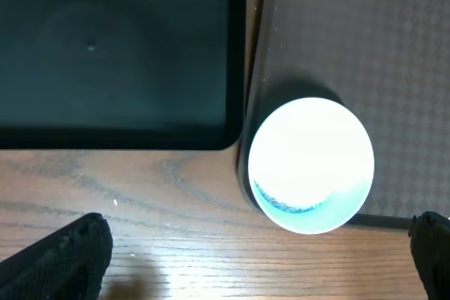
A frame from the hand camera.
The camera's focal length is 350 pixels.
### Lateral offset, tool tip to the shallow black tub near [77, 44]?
left 16 cm

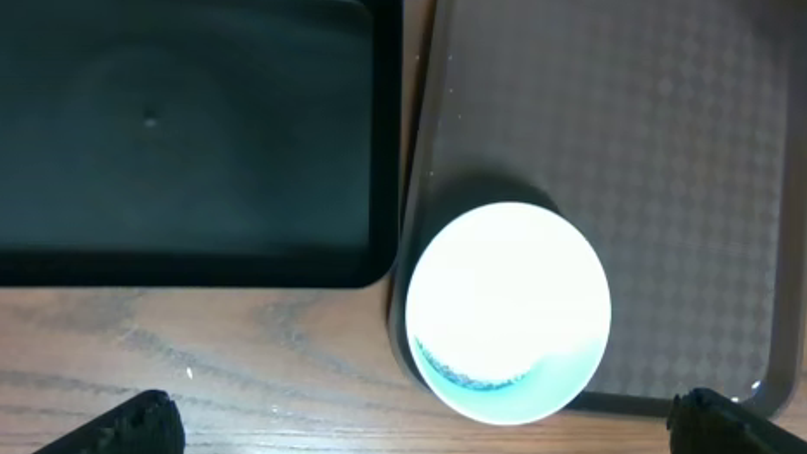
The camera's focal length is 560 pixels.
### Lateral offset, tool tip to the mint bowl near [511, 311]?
right 5 cm

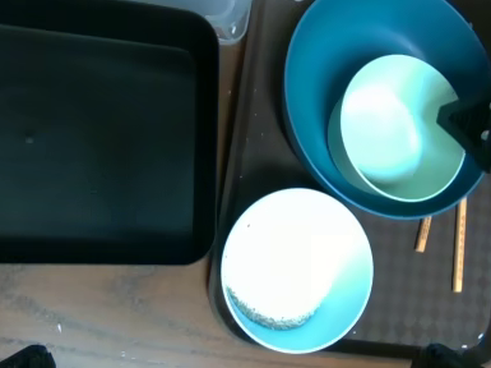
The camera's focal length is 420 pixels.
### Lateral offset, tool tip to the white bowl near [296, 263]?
right 5 cm

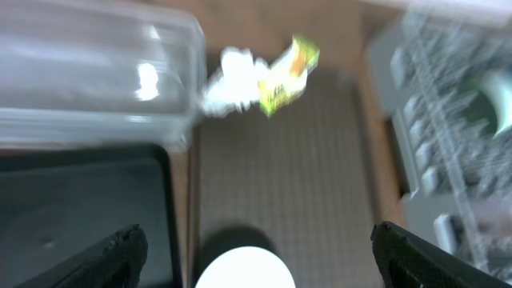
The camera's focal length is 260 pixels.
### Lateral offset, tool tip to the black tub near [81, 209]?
left 20 cm

